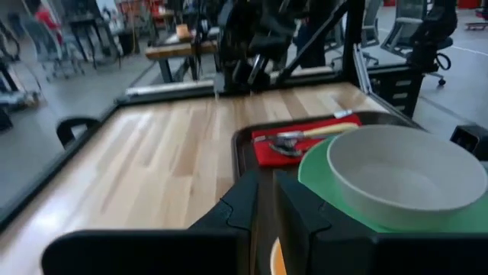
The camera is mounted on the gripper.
* **gap fingertips the white bowl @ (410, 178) (cm):** 33.8
* **tool tip to the soft red cloth @ (271, 159) (cm):** 34.2
